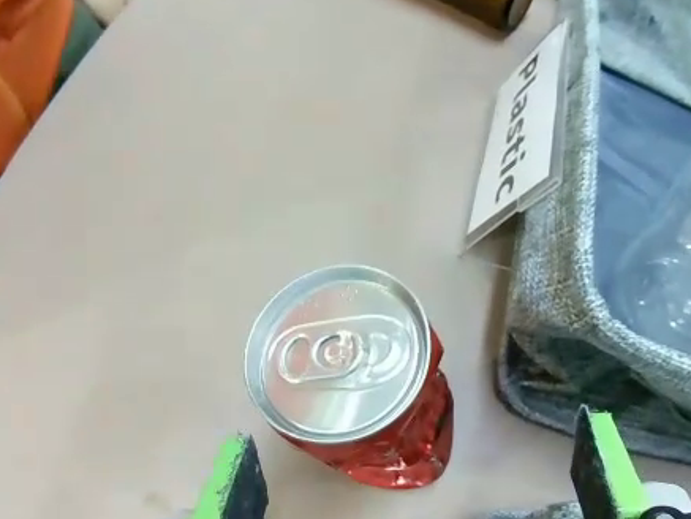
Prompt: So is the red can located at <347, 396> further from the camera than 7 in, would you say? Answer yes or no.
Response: No

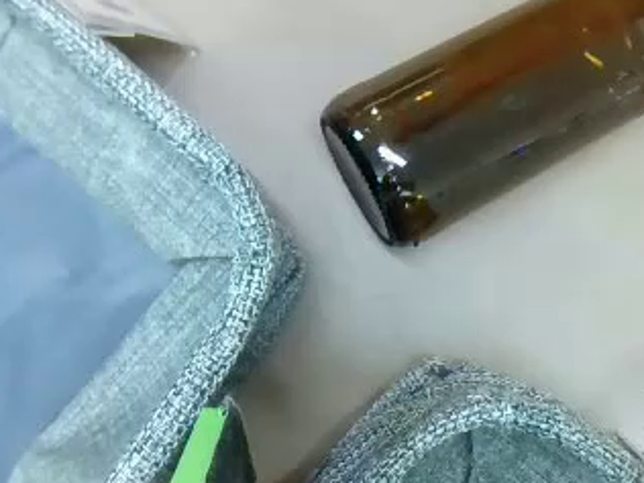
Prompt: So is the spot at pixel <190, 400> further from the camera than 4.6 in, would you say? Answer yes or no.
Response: Yes

